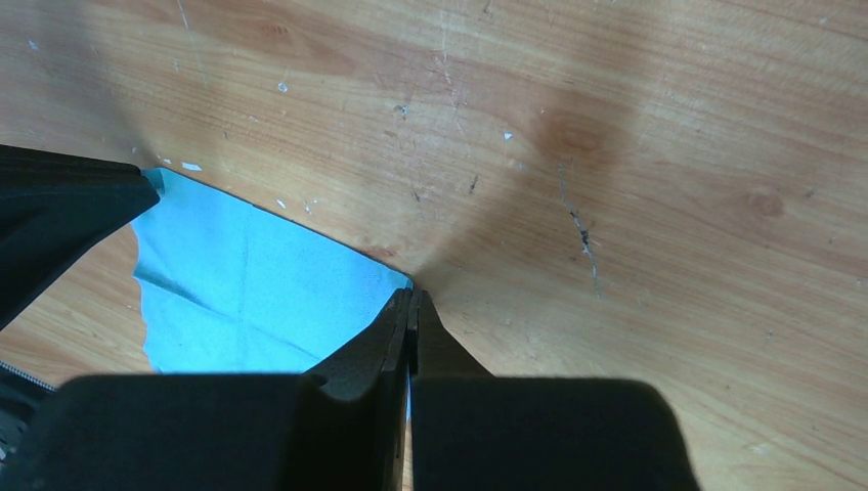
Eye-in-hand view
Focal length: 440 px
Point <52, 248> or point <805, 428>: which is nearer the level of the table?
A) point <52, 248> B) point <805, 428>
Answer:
B) point <805, 428>
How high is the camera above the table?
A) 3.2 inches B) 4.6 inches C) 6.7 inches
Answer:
B) 4.6 inches
